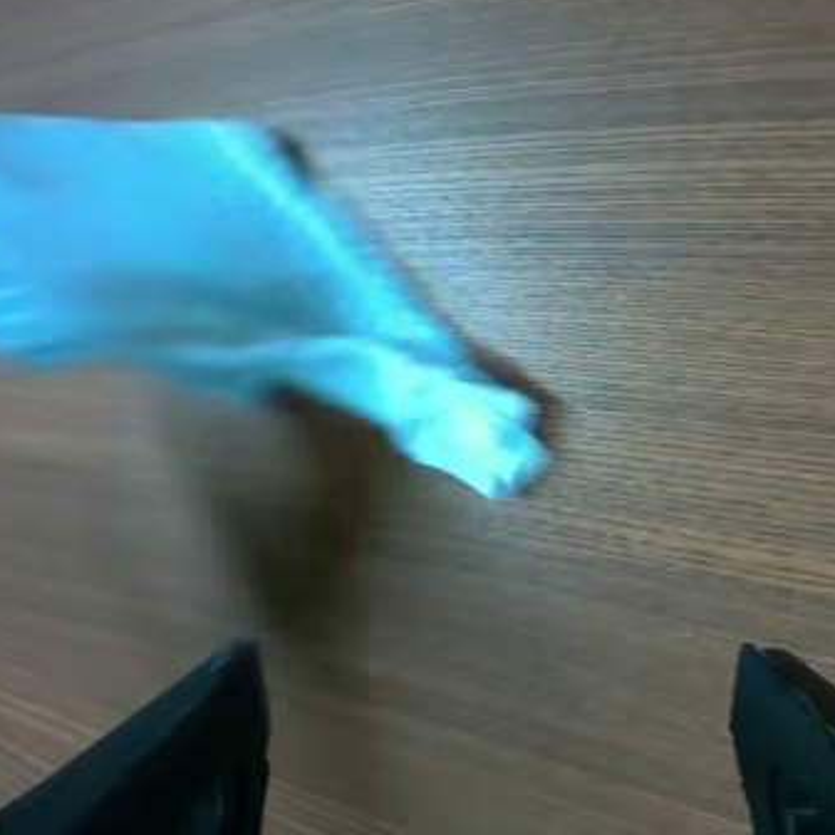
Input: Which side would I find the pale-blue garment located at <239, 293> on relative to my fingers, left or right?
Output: Left
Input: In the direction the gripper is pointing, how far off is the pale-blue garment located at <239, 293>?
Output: 234 mm
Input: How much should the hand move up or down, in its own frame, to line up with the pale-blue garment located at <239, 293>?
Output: Down by 28 mm
